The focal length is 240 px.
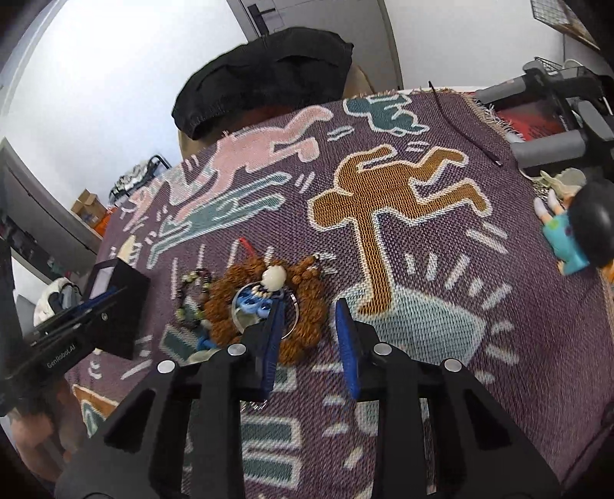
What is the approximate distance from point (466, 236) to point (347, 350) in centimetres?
14.8

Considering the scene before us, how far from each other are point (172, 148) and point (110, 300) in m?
1.784

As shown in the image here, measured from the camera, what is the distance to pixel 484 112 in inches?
9.17

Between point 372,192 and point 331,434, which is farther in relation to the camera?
point 372,192

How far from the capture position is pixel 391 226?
0.635 ft

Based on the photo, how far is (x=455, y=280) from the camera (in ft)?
0.491

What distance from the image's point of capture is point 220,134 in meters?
0.497

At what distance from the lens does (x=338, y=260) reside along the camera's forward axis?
7.64 inches

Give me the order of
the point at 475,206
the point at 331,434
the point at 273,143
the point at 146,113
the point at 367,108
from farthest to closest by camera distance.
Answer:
the point at 146,113 → the point at 273,143 → the point at 367,108 → the point at 475,206 → the point at 331,434

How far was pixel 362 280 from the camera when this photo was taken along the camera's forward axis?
17.6 cm

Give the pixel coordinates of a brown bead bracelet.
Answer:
[307, 299]

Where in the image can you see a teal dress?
(571,238)

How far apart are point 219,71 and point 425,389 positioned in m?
0.655

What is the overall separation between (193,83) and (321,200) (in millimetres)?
547

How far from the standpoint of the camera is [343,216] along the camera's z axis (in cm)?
21.7

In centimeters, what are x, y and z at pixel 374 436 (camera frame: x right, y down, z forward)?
(4.3, 12.2, 11.1)

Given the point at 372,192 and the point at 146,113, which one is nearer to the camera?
the point at 372,192

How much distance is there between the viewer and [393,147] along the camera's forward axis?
0.815ft

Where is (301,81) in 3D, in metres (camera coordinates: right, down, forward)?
(-0.013, -0.364, 0.433)

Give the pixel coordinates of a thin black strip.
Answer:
(455, 128)
